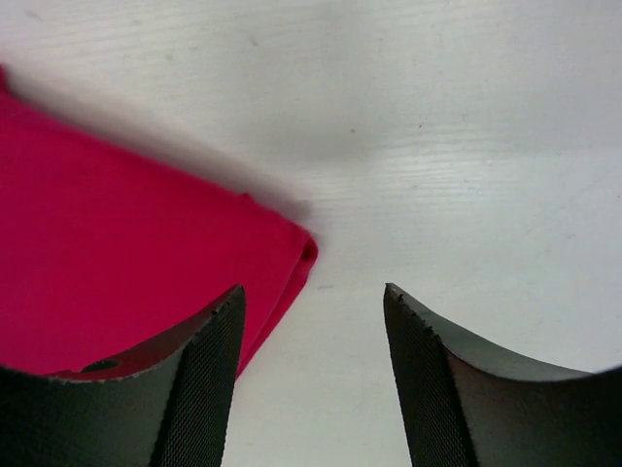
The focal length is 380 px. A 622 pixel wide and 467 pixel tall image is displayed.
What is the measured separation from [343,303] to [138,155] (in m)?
0.151

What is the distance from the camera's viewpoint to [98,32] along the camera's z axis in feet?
0.598

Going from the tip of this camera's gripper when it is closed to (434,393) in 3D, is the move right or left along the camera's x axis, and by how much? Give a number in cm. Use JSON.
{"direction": "right", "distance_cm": 2.8}

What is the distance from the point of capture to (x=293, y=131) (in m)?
0.201

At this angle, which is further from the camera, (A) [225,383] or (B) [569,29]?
(B) [569,29]

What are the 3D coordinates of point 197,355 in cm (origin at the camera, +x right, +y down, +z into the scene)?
(-2.8, 2.7, 9.0)

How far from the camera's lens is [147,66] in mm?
188

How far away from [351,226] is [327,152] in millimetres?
46

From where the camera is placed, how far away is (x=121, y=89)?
7.64 inches

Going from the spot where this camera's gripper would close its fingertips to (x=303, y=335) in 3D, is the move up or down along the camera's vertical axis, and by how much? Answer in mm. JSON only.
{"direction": "down", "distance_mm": 49}

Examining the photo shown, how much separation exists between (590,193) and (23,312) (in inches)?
13.77

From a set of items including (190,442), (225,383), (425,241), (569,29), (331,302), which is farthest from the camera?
(331,302)

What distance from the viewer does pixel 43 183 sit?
0.668 feet

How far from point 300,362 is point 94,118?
0.669ft

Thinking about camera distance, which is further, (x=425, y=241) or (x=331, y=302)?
(x=331, y=302)

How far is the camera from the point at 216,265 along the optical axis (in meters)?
0.226

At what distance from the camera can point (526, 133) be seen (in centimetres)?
19.7

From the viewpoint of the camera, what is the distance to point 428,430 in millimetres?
93

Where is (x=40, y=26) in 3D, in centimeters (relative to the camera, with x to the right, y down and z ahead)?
(-13.4, -10.2, 18.2)

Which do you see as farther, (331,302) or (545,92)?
(331,302)

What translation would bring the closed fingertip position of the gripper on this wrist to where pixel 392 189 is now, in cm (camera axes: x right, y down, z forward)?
(4.2, -4.6, 6.5)

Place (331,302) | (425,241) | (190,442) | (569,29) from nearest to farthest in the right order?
1. (190,442)
2. (569,29)
3. (425,241)
4. (331,302)

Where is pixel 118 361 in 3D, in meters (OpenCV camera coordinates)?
(-0.043, 0.026, 0.080)

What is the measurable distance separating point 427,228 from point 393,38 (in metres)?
0.103

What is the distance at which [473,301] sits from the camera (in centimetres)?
24.9

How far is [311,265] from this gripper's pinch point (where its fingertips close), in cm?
8.7

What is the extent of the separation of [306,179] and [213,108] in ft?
0.200
